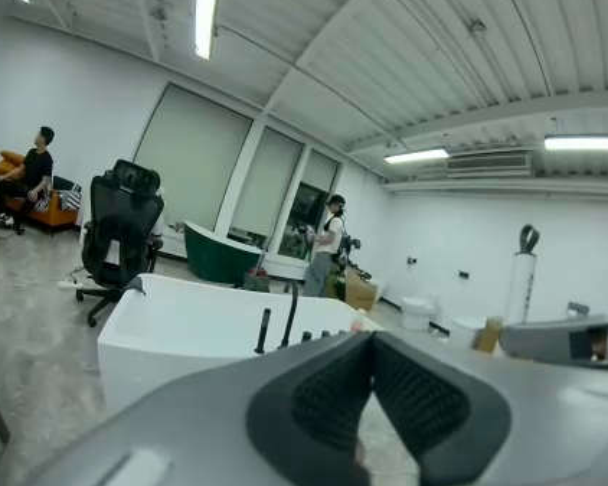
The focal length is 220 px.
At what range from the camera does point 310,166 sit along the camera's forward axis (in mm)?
3932

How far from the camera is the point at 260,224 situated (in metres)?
3.774

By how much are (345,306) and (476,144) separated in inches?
104.27

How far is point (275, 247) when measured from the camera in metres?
3.873

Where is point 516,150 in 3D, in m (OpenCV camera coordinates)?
(2.477, -1.101, 1.640)

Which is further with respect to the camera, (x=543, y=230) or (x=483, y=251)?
(x=483, y=251)

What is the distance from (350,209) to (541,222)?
3315 millimetres

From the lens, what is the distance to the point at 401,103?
81.32 inches

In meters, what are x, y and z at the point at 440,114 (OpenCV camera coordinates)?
(1.527, -1.525, 1.937)

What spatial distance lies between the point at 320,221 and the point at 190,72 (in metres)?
3.257

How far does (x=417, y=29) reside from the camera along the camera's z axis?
107.0 cm

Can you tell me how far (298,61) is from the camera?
1.815 meters

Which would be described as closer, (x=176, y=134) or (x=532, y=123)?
(x=532, y=123)

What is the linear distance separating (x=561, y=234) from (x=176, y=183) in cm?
546.4

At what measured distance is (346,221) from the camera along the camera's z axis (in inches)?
167.70

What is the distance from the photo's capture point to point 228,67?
8.138 feet

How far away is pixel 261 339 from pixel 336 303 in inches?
38.77

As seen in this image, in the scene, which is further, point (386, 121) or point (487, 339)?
point (386, 121)

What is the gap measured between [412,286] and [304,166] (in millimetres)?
2949

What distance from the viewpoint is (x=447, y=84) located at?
1454 mm

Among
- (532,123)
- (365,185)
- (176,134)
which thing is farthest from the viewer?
(365,185)

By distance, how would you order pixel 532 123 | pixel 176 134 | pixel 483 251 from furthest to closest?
pixel 176 134
pixel 483 251
pixel 532 123

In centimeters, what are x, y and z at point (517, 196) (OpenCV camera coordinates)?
(303.7, -63.2, 210.4)
